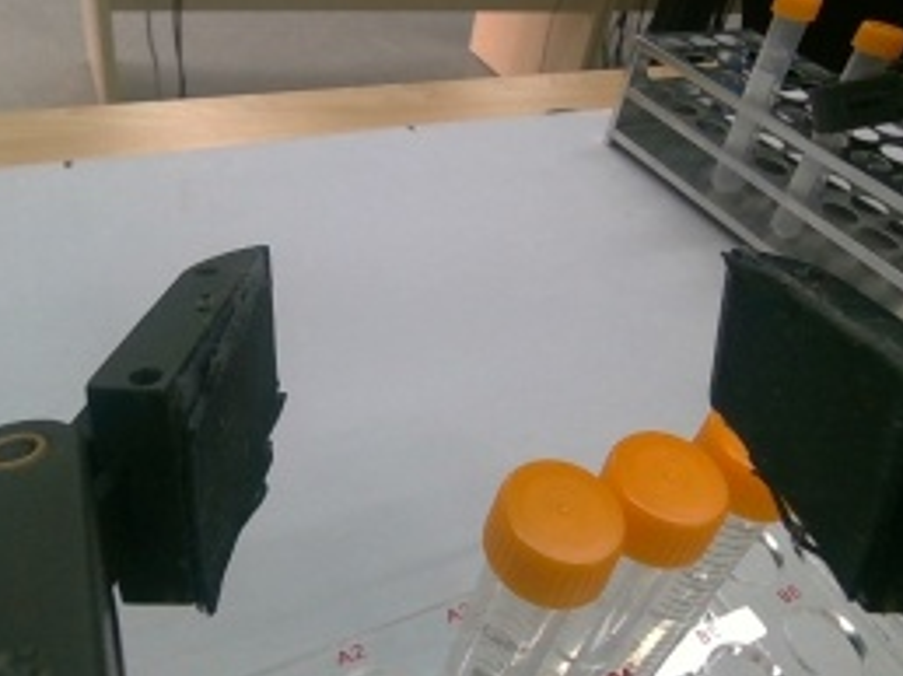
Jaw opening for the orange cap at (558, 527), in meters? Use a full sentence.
Edge to edge, the orange cap at (558, 527) spans 0.020 m.
